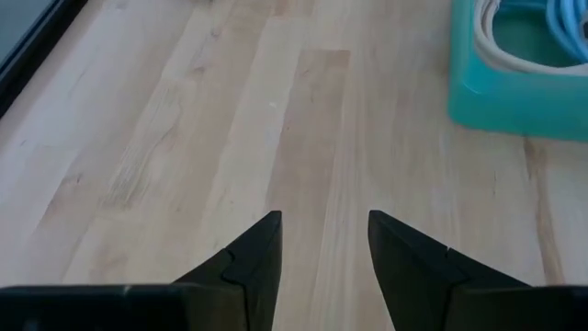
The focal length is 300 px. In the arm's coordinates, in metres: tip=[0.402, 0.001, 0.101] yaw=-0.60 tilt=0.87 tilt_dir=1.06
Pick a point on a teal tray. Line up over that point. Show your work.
Teal tray: pixel (514, 101)
Spot straight below the gripper: (328, 273)
Gap right in the image ≈ 0.132 m
Gap up in the image ≈ 0.100 m
Image right, in the arm's axes = (cos(yaw), sin(yaw)) = (cos(-0.60), sin(-0.60)) = (0.825, -0.565)
Image up, in the arm's axes = (-sin(yaw), cos(yaw)) = (0.565, 0.825)
Move = gap right × image right + gap up × image up = 0.132 × (0.825, -0.565) + 0.100 × (0.565, 0.825) = (0.165, 0.008) m
Goal = tip + move = (0.402, 0.001) + (0.165, 0.008) = (0.567, 0.009) m
Distance to move = √(0.165² + 0.008²) = 0.165 m
Lined up already (within 0.02 m)? 0.165 ≥ 0.02, so no
